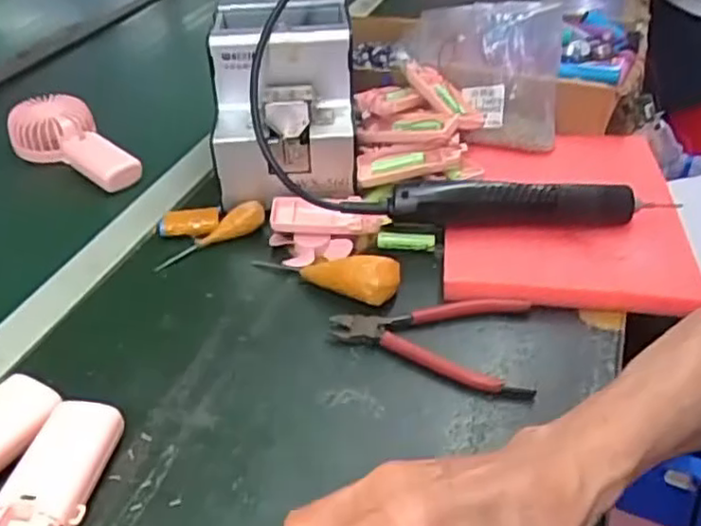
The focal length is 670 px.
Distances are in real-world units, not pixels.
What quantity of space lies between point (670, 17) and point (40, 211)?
1000 mm

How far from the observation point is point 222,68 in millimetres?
578

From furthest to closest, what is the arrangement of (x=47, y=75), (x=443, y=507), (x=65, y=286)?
1. (x=47, y=75)
2. (x=65, y=286)
3. (x=443, y=507)

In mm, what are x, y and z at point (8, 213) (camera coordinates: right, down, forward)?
(-353, -51, 686)

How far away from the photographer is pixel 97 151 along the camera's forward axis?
0.670 meters

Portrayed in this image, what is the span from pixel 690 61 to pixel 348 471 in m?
1.016

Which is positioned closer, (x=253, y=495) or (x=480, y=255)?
(x=253, y=495)

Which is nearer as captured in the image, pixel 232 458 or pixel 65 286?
pixel 232 458

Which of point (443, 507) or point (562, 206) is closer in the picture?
point (443, 507)

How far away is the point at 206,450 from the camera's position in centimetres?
42.3

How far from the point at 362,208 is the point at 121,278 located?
20.6cm

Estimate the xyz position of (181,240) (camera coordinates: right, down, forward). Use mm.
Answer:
(-148, -20, 585)

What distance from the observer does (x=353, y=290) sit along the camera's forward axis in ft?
1.670

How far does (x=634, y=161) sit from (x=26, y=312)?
566 mm

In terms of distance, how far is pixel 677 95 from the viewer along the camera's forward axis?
1.137 metres

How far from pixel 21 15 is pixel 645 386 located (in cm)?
124.4

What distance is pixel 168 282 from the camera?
1.803 ft

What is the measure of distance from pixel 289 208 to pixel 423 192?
122 millimetres

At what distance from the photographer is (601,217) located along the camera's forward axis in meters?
0.560

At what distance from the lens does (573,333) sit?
0.498 metres

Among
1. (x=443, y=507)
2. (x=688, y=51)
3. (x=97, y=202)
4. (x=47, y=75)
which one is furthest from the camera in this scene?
(x=688, y=51)

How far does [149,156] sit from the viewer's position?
110.7 centimetres

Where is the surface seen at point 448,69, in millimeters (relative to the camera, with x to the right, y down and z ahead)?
(95, -188, 664)
